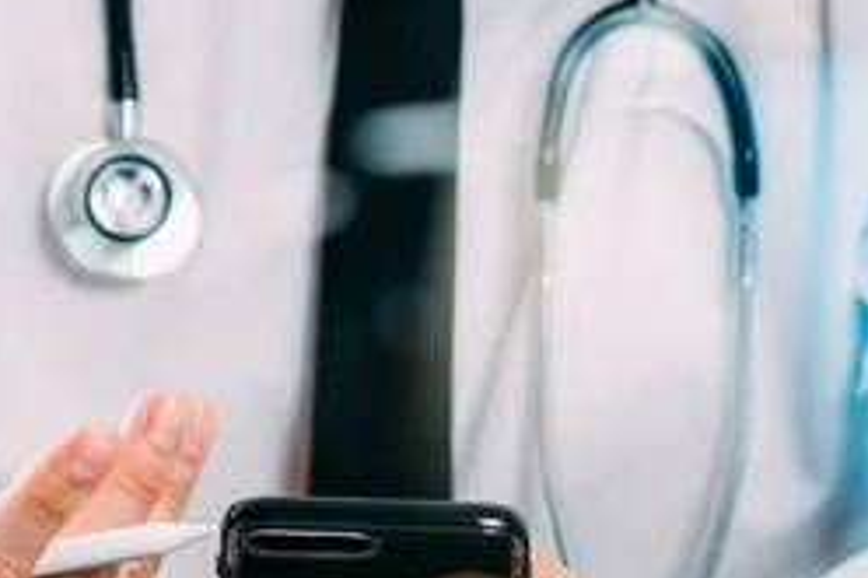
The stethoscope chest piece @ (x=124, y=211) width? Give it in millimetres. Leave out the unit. 49
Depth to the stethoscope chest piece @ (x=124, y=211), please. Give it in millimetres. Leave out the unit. 1132
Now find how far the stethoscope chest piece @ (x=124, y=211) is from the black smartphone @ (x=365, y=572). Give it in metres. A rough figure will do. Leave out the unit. 0.37
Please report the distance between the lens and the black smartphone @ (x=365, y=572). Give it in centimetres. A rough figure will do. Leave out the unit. 78
